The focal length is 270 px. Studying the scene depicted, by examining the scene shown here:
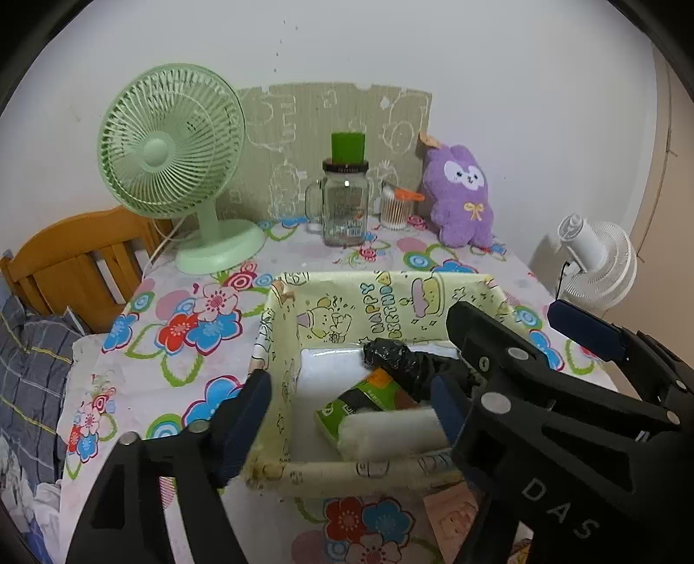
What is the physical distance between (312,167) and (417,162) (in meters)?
0.219

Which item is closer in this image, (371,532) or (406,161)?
(371,532)

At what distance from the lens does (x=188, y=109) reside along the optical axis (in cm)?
19.7

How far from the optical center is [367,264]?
409mm

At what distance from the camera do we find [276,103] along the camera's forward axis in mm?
381

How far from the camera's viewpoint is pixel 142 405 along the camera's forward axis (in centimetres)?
20.6

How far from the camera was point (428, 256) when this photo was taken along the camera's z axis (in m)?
0.432

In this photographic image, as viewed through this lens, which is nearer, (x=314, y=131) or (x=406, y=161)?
(x=314, y=131)

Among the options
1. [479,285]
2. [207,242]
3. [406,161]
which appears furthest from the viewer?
[406,161]

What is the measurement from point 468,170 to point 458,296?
0.350m

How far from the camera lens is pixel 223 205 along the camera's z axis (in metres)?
0.496

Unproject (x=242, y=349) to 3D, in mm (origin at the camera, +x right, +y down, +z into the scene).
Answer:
(-119, 51, 277)

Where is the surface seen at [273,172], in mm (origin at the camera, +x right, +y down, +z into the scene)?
(-153, -262, 472)

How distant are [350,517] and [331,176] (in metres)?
0.416

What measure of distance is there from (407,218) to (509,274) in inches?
8.85

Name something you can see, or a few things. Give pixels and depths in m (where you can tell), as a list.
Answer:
- green desk fan [174,165]: 0.235 m
- green pack [365,399]: 0.201 m
- green lid [348,148]: 0.350 m
- white soft roll [391,434]
- cotton-swab tub [395,208]: 0.477 m
- yellow cartoon-print box [391,300]: 0.230 m

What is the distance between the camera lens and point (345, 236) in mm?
428

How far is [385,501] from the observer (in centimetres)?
16.6
